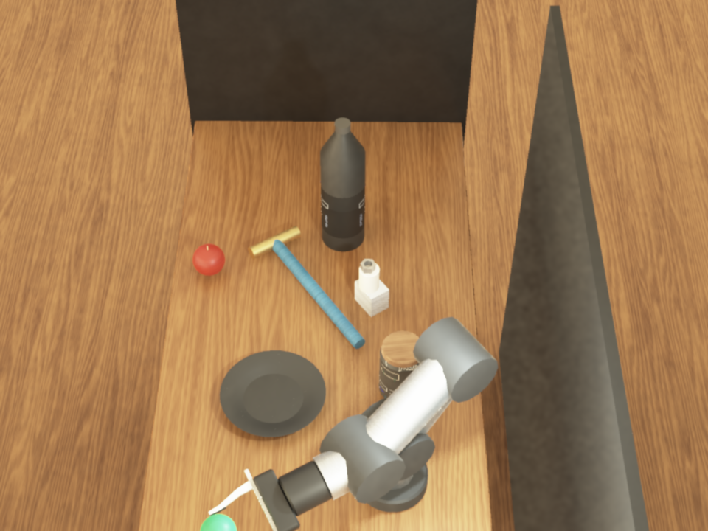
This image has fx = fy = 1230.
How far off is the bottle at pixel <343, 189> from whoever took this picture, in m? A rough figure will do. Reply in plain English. The bottle at pixel <343, 189> is at a depth of 2.4 metres.
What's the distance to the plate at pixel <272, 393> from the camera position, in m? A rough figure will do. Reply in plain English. The range from the camera to the plate at pixel <272, 393> is 2.3 metres.
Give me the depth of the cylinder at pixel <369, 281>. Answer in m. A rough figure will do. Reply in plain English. The distance between the camera and the cylinder at pixel <369, 281> comes out to 2.3 metres.
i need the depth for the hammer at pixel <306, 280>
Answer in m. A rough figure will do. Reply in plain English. The depth at the hammer at pixel <306, 280> is 2.4 metres.
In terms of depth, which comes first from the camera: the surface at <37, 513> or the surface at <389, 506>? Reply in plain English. In the depth comparison of the surface at <37, 513> and the surface at <389, 506>, the closer one is the surface at <389, 506>.
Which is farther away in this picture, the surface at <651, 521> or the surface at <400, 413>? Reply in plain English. Comparing the surface at <400, 413> and the surface at <651, 521>, the more distant object is the surface at <651, 521>.
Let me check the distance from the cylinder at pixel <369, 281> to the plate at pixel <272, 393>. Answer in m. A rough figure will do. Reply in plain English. Taking depth into account, the cylinder at pixel <369, 281> and the plate at pixel <272, 393> are 0.3 metres apart.
